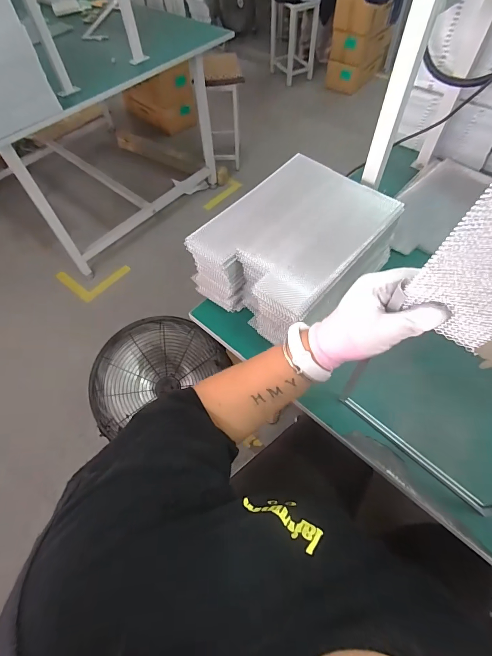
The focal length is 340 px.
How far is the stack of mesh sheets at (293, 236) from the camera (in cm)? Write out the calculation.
Opposite edges: (219, 306), (373, 189)
True span ≈ 38.7 cm
Apparent span = √((373 − 219)² + (306 − 189)²) = 193 px
Depth = focal length × true span ÷ apparent span = 340 × 38.7 ÷ 193 = 68.2 cm
